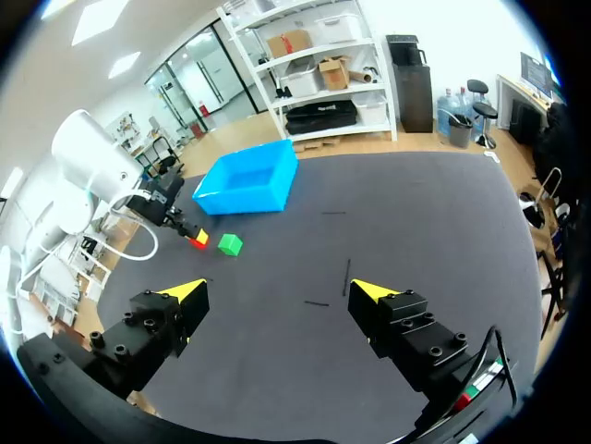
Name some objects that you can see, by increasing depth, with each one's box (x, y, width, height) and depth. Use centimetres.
1. green cube: [218, 233, 25, 23], 35.1 cm
2. blue plastic bin: [192, 140, 106, 75], 50.8 cm
3. cardboard box: [319, 56, 31, 35], 120.2 cm
4. white storage shelf: [272, 80, 112, 29], 126.4 cm
5. black bag: [285, 100, 72, 35], 174.4 cm
6. black office chair: [152, 136, 32, 39], 326.6 cm

